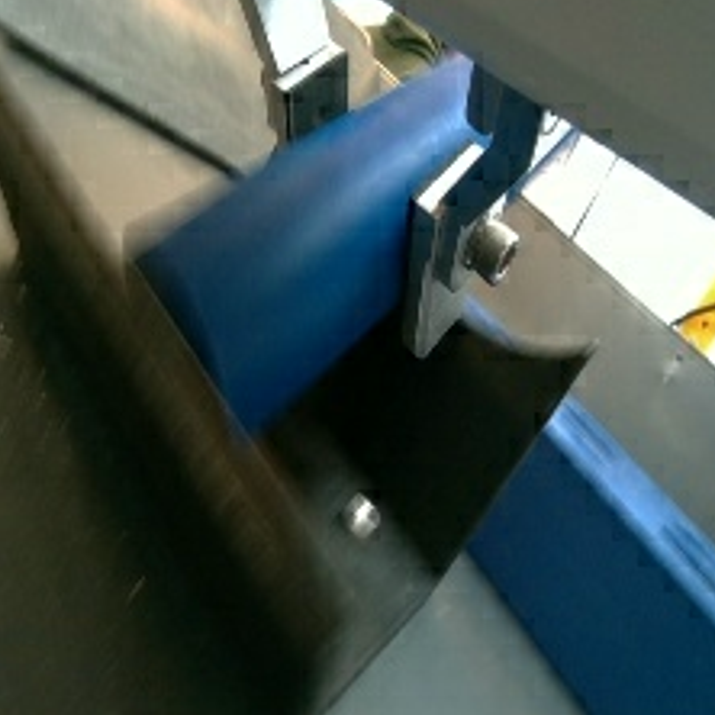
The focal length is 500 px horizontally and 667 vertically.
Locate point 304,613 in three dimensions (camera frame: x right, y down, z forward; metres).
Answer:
(-0.007, 0.024, 0.063)

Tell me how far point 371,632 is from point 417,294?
0.197 feet

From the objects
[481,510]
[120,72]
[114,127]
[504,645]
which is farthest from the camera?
[120,72]

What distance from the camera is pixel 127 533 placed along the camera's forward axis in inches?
3.81

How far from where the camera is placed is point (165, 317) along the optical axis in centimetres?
9.7

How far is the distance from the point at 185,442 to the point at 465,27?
5.8cm

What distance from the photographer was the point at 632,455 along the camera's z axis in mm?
504

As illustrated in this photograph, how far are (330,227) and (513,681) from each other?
122mm

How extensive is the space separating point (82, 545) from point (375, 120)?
94 mm

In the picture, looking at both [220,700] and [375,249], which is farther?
[375,249]

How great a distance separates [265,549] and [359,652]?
0.056 m

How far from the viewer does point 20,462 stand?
0.301 feet

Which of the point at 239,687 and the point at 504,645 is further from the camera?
the point at 504,645

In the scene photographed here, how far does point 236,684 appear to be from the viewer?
9.0 centimetres

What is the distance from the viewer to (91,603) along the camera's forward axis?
0.083 metres

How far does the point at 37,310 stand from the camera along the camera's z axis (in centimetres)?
12.3

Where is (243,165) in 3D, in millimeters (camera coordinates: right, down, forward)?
(-88, -111, 386)

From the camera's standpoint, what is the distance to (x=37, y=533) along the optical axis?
0.277 feet

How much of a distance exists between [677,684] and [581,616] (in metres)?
0.030

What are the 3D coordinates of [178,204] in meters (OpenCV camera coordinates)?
(-0.091, -0.058, 0.253)

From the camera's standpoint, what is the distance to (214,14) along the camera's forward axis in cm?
37.0

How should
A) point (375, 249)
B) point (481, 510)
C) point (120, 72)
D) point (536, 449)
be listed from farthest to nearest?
point (120, 72)
point (536, 449)
point (481, 510)
point (375, 249)

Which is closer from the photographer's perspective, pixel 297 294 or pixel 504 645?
pixel 297 294
